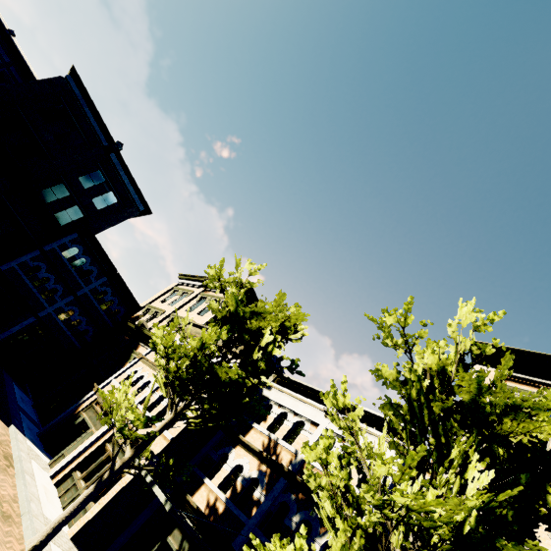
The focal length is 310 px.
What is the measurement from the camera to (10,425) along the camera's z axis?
13.5m

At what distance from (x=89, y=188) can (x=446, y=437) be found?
94.0ft

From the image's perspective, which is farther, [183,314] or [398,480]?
[183,314]

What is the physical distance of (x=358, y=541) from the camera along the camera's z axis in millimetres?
5245

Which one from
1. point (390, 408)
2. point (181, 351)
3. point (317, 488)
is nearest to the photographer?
point (317, 488)

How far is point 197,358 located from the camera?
31.5ft

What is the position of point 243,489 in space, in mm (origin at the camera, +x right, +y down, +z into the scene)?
(-1221, 7985, 11427)

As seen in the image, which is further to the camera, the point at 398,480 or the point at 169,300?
the point at 169,300

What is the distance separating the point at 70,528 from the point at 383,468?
11.9 metres

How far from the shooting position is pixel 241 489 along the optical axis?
11.4m

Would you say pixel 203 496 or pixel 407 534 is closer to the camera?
pixel 407 534

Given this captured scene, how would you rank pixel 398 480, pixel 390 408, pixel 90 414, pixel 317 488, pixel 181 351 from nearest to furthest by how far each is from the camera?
pixel 398 480
pixel 317 488
pixel 390 408
pixel 181 351
pixel 90 414

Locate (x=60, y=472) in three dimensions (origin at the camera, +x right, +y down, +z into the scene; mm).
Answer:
(-9150, 8407, 12997)

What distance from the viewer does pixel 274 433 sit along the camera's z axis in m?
13.2

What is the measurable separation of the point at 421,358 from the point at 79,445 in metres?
15.7

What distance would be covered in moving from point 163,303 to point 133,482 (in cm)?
1782

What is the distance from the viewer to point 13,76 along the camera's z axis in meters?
25.0

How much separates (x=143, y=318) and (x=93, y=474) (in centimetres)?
1501

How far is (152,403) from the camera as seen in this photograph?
1506 cm

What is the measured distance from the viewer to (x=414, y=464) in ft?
15.7

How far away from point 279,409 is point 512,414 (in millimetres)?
9750

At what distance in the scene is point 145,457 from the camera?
36.4ft

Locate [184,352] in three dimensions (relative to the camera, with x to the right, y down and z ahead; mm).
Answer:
(-2815, 2371, 9544)
